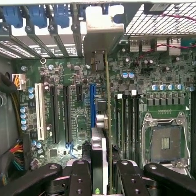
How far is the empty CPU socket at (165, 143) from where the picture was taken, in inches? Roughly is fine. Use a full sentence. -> In this image, the depth of the empty CPU socket at (165, 143) is roughly 10 inches.
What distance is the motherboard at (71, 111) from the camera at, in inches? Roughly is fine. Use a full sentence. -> The z-distance from the camera to the motherboard at (71, 111) is 10 inches.
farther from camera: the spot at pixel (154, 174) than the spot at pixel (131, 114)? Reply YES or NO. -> NO.
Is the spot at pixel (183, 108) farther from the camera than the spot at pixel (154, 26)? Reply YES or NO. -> YES.
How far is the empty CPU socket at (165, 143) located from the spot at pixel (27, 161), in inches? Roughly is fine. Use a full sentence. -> The distance from the empty CPU socket at (165, 143) to the spot at pixel (27, 161) is 9 inches.
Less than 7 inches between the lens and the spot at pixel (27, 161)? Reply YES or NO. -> NO.
